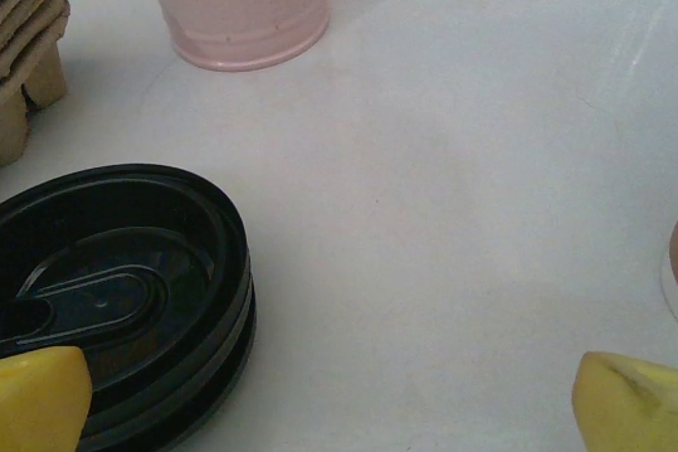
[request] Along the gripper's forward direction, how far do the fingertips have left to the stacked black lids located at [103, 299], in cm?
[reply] Looks like 4.8 cm.
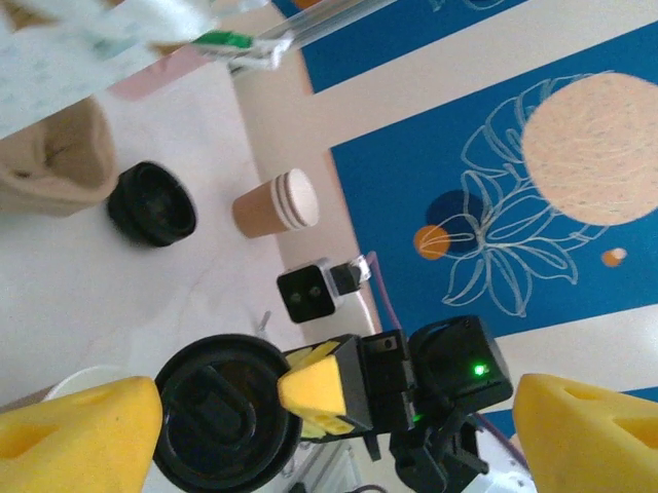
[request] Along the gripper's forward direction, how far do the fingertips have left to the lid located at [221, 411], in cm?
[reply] Looks like 8.7 cm.
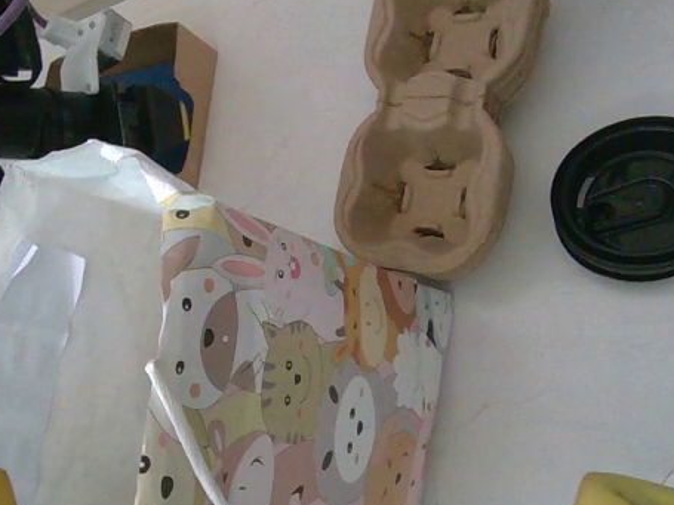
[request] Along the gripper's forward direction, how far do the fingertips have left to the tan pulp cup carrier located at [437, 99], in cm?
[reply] Looks like 30.4 cm.
